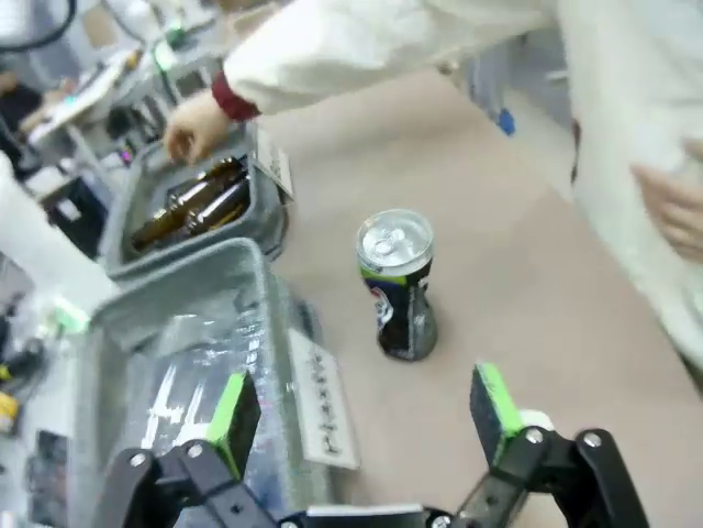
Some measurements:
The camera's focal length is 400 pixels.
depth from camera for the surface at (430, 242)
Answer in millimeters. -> 266 mm
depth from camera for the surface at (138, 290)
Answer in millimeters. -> 354 mm
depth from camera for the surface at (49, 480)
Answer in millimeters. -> 383 mm
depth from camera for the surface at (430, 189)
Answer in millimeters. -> 485 mm
